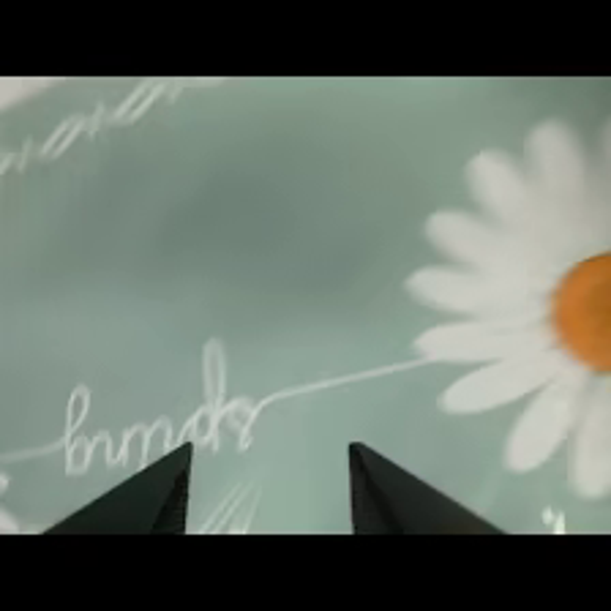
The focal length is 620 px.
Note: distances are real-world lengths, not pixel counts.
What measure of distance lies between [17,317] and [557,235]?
0.212m

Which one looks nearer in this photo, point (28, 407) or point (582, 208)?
point (582, 208)

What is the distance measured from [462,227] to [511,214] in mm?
15

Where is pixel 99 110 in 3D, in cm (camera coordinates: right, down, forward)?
(-6.2, -8.6, 23.4)

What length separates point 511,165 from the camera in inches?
7.79

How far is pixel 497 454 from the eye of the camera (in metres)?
0.223

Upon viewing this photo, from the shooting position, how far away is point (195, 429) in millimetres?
258

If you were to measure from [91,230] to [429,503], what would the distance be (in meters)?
0.168

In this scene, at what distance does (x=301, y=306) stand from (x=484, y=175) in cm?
7.6

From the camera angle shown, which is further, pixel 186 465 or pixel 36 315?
pixel 36 315

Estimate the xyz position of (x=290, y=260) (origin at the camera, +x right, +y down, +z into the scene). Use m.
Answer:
(0.009, -0.029, 0.226)

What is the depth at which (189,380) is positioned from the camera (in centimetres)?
25.1

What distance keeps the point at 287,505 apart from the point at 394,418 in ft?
0.196

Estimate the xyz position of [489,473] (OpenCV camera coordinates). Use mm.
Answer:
(81, 48, 226)

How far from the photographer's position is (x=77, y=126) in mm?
238

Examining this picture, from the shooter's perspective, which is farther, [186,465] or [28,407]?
[28,407]

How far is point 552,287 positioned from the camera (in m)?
0.203

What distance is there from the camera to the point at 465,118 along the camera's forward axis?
0.200 metres

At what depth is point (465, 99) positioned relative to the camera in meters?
0.198

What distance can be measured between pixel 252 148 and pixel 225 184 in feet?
0.053

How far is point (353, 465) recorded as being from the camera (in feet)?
0.614
